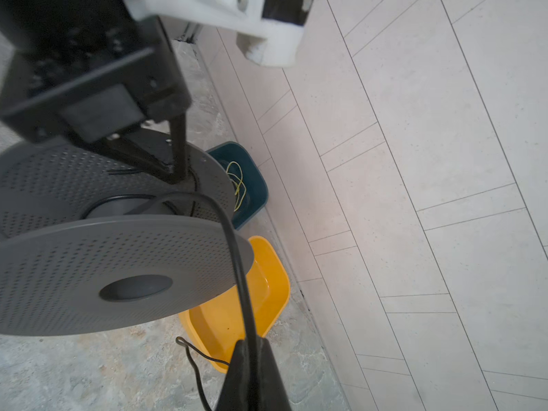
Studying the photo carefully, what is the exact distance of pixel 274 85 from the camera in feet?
1.896

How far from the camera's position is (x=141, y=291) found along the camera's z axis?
19.2 cm

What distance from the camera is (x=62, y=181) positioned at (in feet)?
0.492

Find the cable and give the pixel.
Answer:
[238, 271]

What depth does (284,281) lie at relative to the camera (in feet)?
1.762

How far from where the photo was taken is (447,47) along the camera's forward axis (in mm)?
393

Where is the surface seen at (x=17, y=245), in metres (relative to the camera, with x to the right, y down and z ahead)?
(-0.120, 0.017, 0.096)

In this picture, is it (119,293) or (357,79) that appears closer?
(119,293)

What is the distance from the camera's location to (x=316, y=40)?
19.66 inches

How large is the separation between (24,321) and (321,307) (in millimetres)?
630

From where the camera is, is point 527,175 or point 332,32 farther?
point 332,32

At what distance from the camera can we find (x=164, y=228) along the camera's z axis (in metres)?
0.129

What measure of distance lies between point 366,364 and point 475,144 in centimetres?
53.1

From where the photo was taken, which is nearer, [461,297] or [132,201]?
[132,201]

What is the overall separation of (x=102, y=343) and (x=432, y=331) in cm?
61.7

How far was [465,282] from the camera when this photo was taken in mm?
445

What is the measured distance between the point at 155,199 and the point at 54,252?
0.260 feet

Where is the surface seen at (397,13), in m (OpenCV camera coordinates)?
(0.197, -0.289, 0.418)
